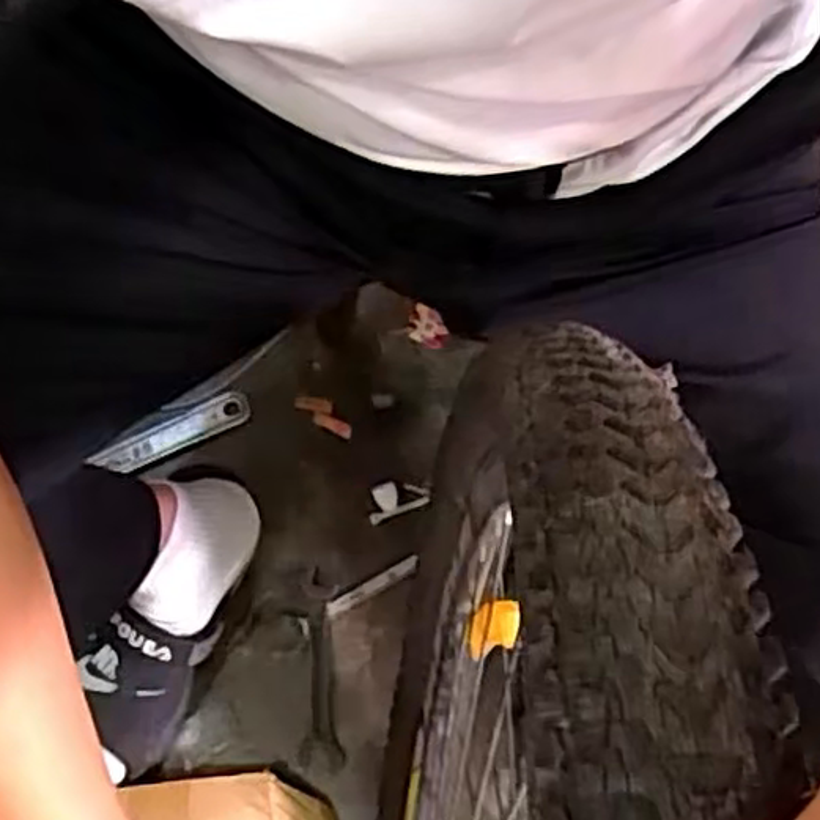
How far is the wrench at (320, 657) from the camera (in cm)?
82.8
